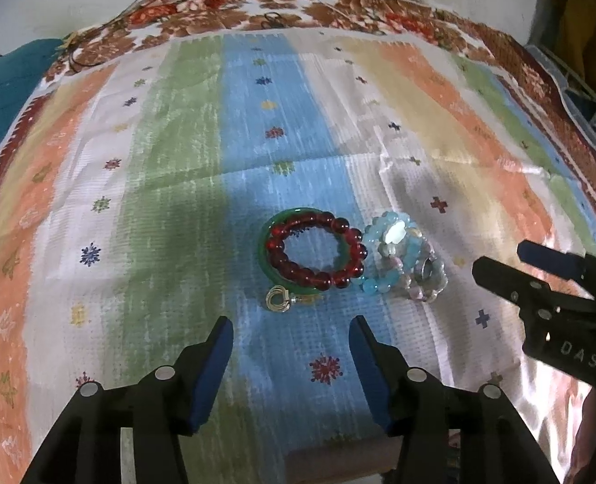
Prompt: Now determine: pixel x=148, y=137 or pixel x=496, y=310, which is farther from the camera?
A: pixel x=496, y=310
B: pixel x=148, y=137
Response: B

Prompt: delta depth pixel x=268, y=61 vs pixel x=265, y=449?
A: 0.21 m
B: 0.14 m
C: 0.33 m
Response: A

Prompt: Please report the distance between the lens and pixel x=144, y=149.
A: 0.15 m
B: 0.09 m
C: 0.42 m
D: 0.25 m
Response: D

Prompt: Give me the depth of pixel x=201, y=340.
A: 0.10 m
B: 0.17 m
Response: B

Prompt: How far away does pixel x=157, y=307 sit from the point where this was shot?
A: 0.18 m
B: 0.10 m
Response: A

